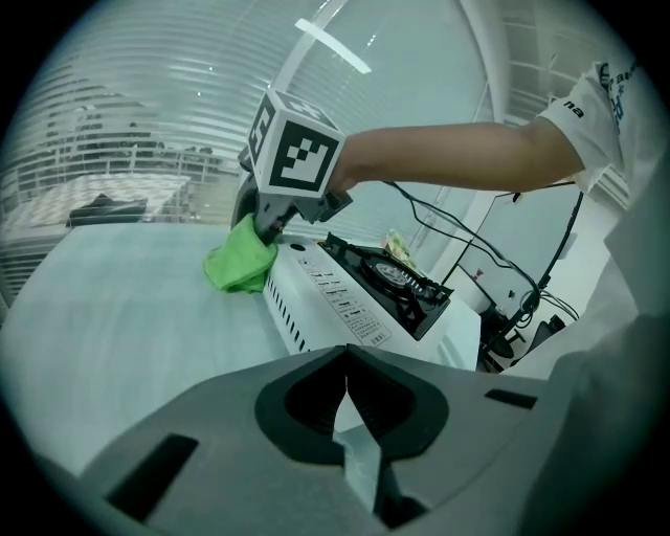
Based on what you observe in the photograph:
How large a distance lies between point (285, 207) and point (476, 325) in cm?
68.3

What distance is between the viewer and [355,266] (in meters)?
0.249

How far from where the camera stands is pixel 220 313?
0.169 meters

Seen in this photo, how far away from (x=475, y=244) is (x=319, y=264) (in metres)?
1.956

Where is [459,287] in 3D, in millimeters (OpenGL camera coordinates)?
(1497, -249, -1704)

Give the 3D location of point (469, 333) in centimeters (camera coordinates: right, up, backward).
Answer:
(38.9, -19.8, -37.5)

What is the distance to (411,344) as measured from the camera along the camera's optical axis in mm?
138

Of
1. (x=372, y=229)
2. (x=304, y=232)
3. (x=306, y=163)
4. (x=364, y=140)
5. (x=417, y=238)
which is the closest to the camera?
(x=306, y=163)

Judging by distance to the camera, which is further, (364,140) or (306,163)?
(364,140)

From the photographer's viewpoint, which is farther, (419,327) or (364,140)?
(419,327)

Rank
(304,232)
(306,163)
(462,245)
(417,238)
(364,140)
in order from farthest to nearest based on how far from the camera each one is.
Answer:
(462,245) → (417,238) → (304,232) → (364,140) → (306,163)

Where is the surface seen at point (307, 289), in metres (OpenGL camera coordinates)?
(-0.032, -0.022, -0.153)

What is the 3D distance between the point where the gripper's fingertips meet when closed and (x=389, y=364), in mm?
40

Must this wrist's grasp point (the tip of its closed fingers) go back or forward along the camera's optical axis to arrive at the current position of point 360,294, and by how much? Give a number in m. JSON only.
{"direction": "forward", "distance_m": 0.070}

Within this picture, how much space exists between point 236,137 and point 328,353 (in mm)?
464

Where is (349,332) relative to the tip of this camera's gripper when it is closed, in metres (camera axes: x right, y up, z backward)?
(0.000, 0.000, -0.013)

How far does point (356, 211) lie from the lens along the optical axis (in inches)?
25.27

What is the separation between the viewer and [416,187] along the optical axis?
2.525 feet

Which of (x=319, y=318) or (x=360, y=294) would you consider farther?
(x=360, y=294)

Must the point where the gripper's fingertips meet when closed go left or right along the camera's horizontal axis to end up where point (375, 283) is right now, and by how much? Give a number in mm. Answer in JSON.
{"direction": "right", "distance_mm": 44}

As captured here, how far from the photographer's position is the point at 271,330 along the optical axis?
0.605ft

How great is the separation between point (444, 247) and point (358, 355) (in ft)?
7.234

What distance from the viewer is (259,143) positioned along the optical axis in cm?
9.8

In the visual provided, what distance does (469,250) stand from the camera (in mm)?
1445

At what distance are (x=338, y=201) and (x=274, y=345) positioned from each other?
196 millimetres

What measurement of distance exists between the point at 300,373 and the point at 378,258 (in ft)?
0.941

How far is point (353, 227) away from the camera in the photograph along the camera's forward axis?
68.7 centimetres
